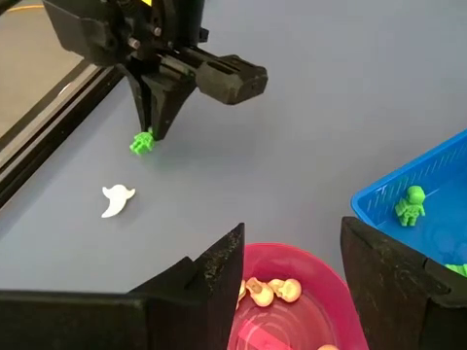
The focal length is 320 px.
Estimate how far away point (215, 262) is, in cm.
7.2
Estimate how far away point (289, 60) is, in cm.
37.5
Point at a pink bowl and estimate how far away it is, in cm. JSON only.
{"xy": [308, 324], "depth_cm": 21.8}
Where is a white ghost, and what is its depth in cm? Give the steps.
Pixel: (119, 194)
Edge pixels: (117, 213), (118, 184)
Apparent size = sqrt((118 - 117)^2 + (213 - 184)^2) = 29 px
Actual size: about 2.6 cm
Distance from the camera = focal length * actual size / apparent size = 320 * 2.6 / 29 = 28.7 cm
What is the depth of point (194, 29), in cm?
23.2
